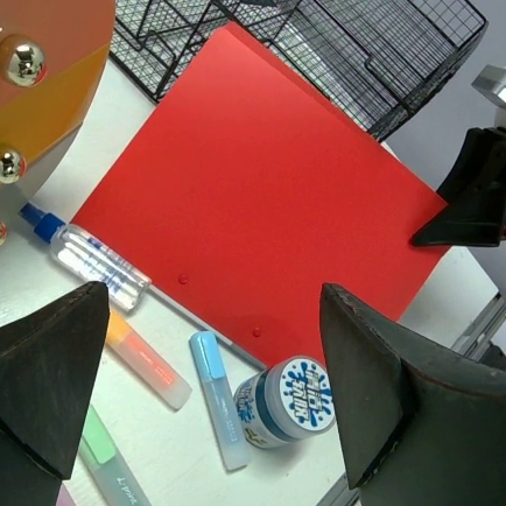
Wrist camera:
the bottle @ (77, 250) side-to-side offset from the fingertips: Left by 0.124 m
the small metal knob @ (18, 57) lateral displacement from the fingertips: Left by 0.091 m
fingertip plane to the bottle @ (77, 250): 0.159 m
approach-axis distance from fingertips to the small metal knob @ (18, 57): 0.113 m
